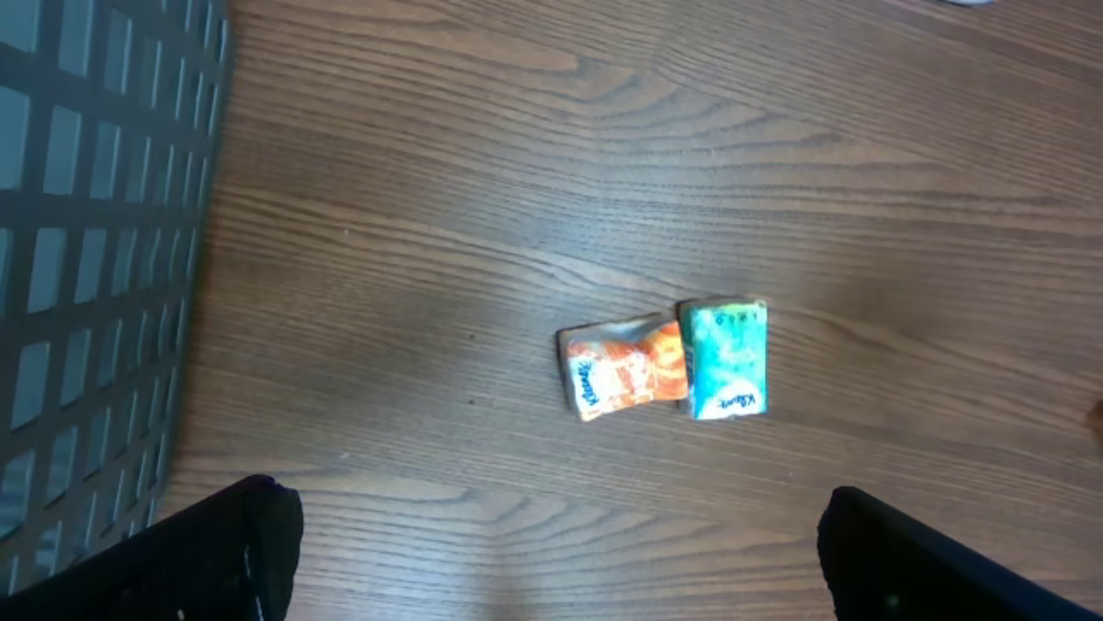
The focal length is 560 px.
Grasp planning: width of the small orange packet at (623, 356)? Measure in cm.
7.5

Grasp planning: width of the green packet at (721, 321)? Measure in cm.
5.1

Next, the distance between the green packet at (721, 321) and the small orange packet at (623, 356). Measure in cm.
6.6

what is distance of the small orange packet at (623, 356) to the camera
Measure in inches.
13.4

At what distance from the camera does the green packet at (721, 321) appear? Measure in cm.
34.9

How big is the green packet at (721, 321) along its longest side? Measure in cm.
7.5

